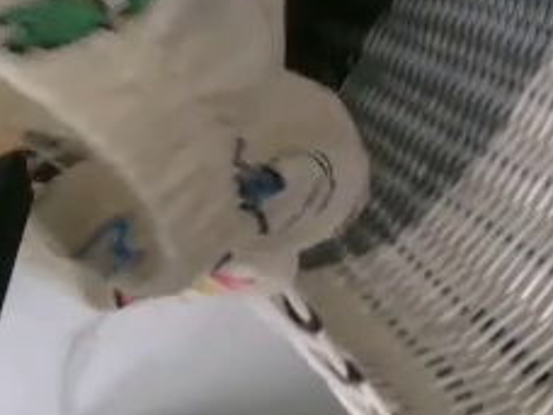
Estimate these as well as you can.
camera range to point (486, 74): 47.0 cm
depth at point (486, 365): 36.9 cm
farther of point (447, 408) and point (47, 333): point (47, 333)
farther item, point (398, 287) vs point (229, 348): point (229, 348)
point (459, 27) z distance from camera: 49.8 cm
